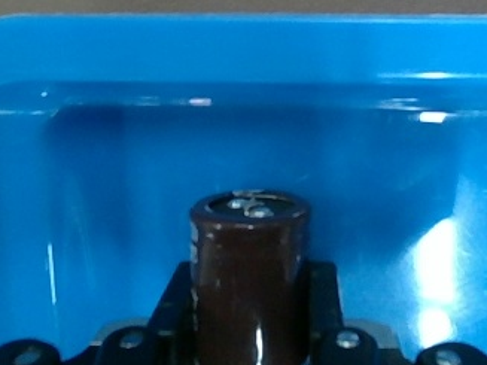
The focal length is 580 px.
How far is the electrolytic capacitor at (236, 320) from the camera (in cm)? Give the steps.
Physical size ≈ 2.7 cm
Edge pixels: (194, 320), (307, 320)
Size in pixels = 307 - 194 = 113 px
Depth = focal length × physical size / size in pixels = 580 × 2.7 / 113 = 13.9 cm
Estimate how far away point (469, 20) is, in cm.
11.7
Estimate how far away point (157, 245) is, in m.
0.16
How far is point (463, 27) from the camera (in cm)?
11.6
